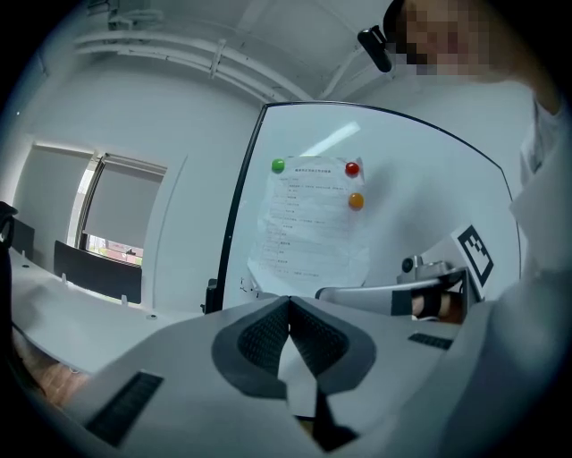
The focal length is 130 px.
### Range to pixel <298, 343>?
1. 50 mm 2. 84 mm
2

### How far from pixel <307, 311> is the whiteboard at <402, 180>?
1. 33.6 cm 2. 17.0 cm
1

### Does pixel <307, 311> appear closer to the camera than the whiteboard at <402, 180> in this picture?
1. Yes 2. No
1

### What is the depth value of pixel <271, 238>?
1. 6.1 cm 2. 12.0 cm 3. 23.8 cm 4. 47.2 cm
3

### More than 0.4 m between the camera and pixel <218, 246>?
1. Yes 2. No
1

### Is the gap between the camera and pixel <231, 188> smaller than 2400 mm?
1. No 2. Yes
2

